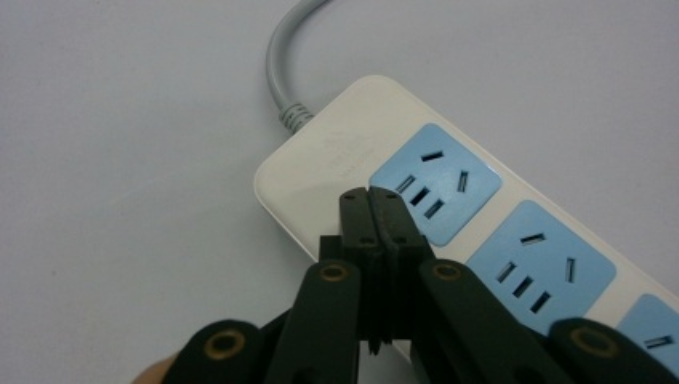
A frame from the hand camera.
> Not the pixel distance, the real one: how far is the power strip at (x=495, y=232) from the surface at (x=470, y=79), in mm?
89 mm.
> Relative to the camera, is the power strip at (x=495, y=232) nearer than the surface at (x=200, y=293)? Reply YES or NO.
YES.
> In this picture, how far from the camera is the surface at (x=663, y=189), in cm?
14.4 cm.
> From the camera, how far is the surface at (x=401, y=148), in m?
0.125 m.
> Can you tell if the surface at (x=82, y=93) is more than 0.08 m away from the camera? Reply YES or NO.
YES.
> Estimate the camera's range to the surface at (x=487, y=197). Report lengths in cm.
11.7 cm.
